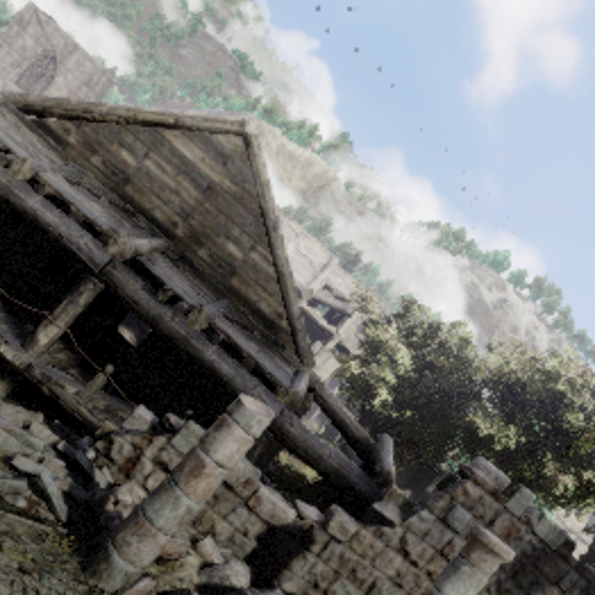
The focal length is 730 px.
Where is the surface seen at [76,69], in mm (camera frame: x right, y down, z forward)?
(-12941, -13101, 45102)

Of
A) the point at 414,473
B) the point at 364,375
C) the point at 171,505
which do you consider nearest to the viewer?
the point at 171,505

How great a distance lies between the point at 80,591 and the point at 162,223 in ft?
31.3

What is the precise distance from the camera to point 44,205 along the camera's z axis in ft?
44.3

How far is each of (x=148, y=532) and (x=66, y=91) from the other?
41.2 m

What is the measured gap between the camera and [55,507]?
915cm

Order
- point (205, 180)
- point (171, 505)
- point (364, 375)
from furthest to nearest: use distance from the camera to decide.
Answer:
point (364, 375) > point (205, 180) > point (171, 505)

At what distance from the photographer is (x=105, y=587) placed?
8159 millimetres

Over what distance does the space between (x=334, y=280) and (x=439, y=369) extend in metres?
10.7

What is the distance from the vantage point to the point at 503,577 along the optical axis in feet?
37.3

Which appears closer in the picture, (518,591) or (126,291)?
(518,591)

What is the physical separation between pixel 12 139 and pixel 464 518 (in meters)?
10.8

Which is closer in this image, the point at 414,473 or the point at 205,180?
the point at 205,180

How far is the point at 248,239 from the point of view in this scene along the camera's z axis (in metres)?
16.0

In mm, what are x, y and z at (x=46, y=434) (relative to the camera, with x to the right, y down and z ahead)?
(-3632, 2046, 10520)

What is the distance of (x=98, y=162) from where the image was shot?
53.1 ft

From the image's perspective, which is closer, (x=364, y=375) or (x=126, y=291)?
(x=126, y=291)

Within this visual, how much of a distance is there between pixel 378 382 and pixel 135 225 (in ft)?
43.7

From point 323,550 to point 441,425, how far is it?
16.0 m

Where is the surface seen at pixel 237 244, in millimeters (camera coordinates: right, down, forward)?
(-1272, -1060, 15995)

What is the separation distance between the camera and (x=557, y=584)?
11.4 m

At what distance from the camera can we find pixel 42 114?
1622cm

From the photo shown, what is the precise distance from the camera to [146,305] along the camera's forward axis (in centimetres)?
1342
